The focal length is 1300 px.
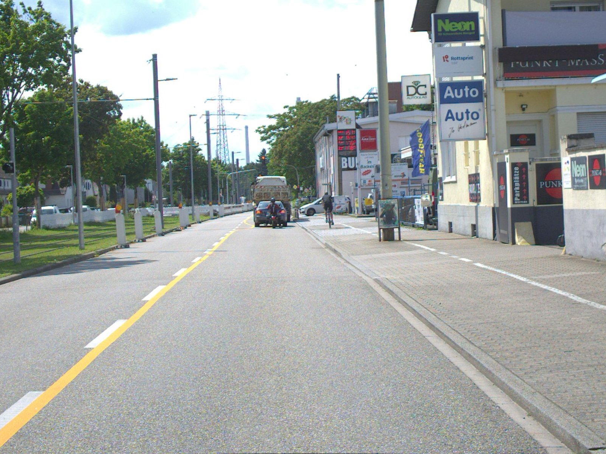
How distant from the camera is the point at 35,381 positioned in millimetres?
10760

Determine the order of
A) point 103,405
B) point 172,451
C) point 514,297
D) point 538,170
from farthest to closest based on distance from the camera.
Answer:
point 538,170 > point 514,297 > point 103,405 > point 172,451

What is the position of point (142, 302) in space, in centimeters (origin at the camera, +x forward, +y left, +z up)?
(1866, 231, -108)

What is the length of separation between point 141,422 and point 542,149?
27.9 m

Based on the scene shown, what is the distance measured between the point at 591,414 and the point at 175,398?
124 inches

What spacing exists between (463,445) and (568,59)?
88.3ft

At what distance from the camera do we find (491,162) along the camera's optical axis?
3628 cm

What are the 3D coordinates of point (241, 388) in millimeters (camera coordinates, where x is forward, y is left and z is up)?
(10505, 494, -1298)

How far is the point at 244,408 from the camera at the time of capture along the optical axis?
9.60 metres

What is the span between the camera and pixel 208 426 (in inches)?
347

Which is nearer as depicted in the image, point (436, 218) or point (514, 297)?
point (514, 297)

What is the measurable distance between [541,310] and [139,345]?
5213 mm

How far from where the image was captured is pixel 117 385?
420 inches

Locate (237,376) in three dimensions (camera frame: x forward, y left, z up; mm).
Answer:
(11158, 564, -1277)

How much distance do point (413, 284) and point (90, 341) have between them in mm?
8051

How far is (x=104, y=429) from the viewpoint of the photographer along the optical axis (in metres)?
8.65

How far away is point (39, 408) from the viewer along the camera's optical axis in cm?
943

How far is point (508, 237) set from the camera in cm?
3374

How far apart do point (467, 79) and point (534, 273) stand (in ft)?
62.1

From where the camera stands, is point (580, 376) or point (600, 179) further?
point (600, 179)

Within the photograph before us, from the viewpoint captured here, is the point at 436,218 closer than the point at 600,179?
No

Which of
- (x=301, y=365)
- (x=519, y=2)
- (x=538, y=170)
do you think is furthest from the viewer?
(x=519, y=2)

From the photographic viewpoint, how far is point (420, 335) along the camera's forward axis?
47.3 ft
